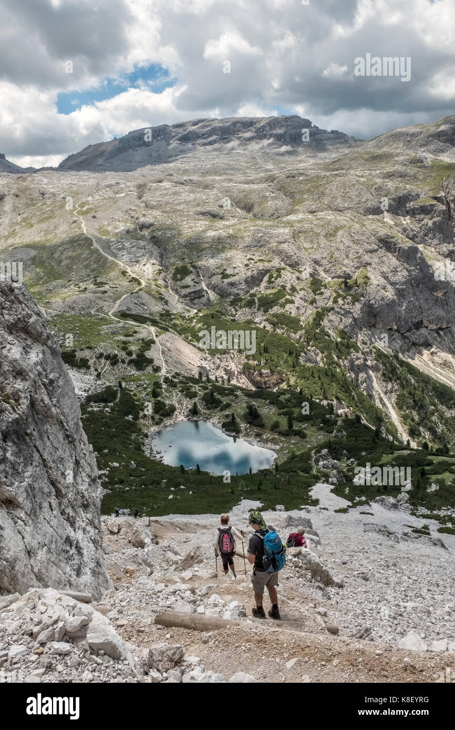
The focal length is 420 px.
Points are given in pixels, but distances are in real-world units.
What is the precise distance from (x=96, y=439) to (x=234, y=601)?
2088 inches

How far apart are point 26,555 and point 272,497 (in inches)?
1556

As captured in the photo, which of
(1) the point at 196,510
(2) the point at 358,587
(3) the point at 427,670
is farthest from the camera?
(1) the point at 196,510

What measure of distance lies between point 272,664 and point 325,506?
39.1 meters

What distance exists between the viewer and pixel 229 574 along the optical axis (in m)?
15.6

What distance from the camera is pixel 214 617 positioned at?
9.80 metres

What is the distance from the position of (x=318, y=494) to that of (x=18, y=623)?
46021 mm

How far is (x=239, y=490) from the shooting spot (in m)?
50.2

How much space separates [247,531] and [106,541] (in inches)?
370

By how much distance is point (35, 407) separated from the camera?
14.4 m

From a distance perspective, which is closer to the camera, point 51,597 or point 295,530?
point 51,597

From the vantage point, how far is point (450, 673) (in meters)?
7.57

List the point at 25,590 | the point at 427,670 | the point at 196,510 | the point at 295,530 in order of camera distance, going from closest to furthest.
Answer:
the point at 427,670 < the point at 25,590 < the point at 295,530 < the point at 196,510

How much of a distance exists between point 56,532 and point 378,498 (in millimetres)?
41684

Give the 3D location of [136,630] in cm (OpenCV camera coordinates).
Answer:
(-206, 599, 943)

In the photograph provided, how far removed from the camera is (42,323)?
56.5ft

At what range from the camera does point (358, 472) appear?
56406mm

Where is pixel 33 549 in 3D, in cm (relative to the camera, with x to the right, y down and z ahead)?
(-515, 490, 1112)

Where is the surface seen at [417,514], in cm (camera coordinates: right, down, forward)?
(1915, 1512, 4216)

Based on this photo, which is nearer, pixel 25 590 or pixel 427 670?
pixel 427 670

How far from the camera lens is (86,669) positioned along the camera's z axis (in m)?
6.91

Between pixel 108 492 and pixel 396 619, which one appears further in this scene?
pixel 108 492

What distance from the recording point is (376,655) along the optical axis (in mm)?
8047
